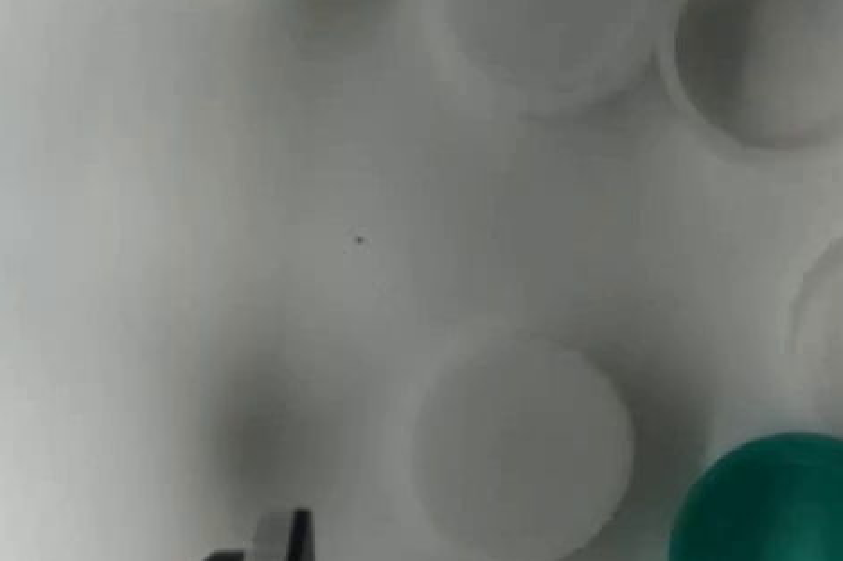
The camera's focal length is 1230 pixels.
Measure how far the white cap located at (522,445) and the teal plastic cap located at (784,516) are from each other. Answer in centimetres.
4.3cm

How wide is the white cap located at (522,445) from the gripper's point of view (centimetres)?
3.7cm

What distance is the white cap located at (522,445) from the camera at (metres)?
0.204m

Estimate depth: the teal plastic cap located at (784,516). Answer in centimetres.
19.7cm

